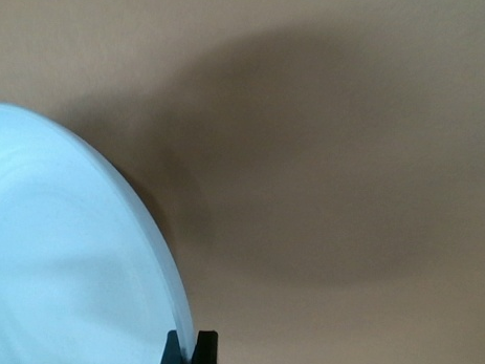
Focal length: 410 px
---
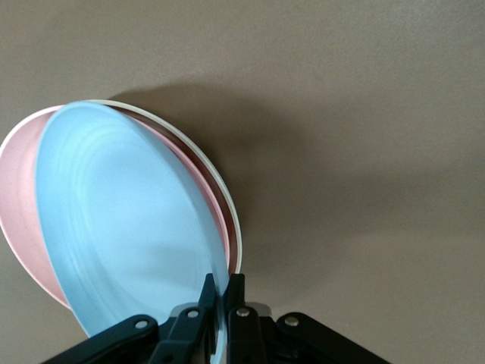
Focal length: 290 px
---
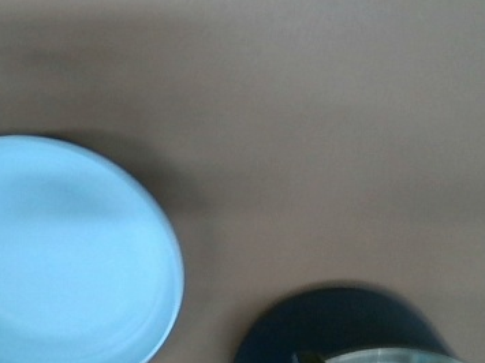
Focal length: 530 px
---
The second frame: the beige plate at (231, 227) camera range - 197 mm
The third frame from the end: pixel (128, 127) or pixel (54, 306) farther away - pixel (128, 127)
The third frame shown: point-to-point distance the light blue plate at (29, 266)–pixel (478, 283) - 321 mm
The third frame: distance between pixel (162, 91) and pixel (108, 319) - 169 mm
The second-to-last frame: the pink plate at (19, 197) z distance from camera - 244 mm
